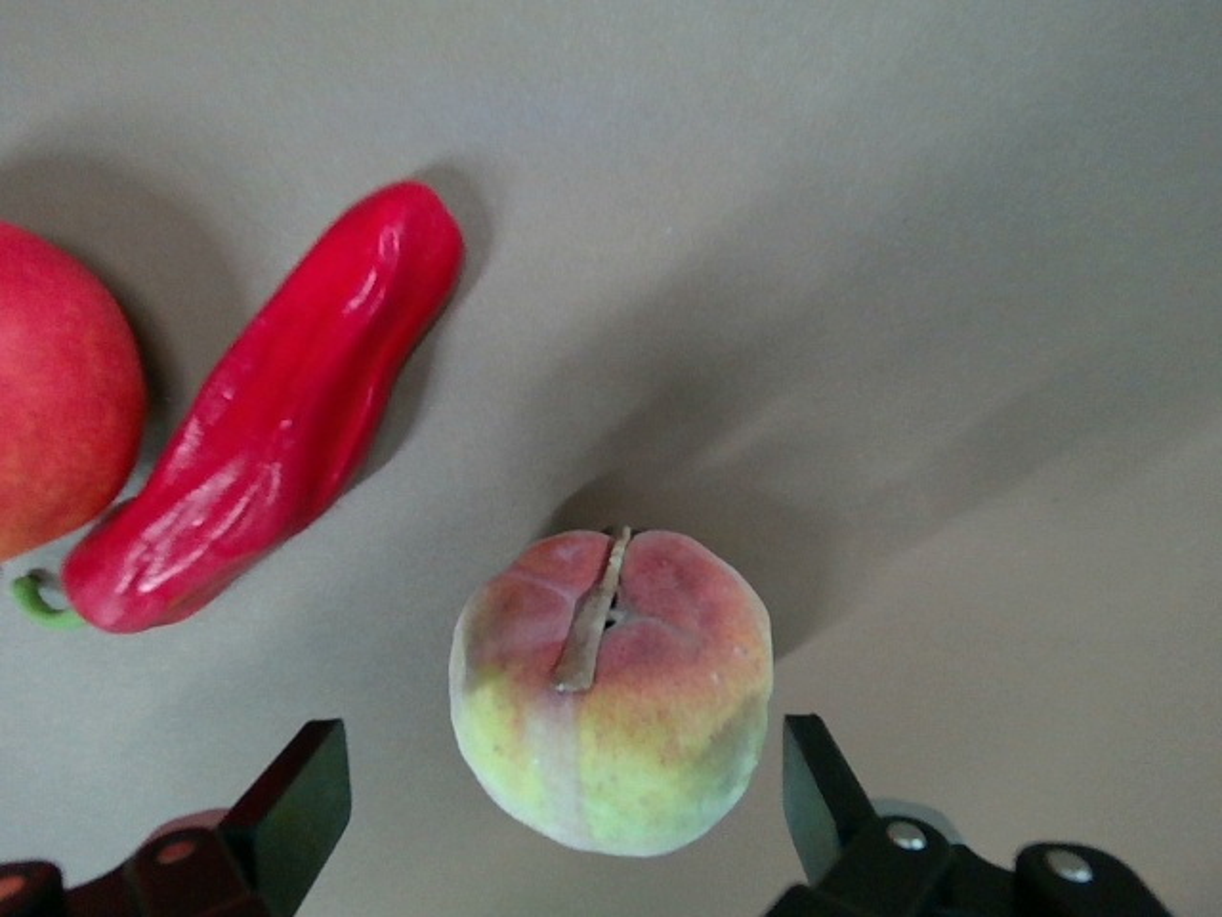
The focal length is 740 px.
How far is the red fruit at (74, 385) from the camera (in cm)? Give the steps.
True span ≈ 6.0 cm
Edge pixels: (74, 258), (74, 530)
Span in pixels = 530 - 258 = 272 px
Depth = focal length × true span / span in pixels = 740 × 6.0 / 272 = 16.3 cm
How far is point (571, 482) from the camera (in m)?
0.193
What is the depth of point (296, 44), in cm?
15.6
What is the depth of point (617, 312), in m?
0.176
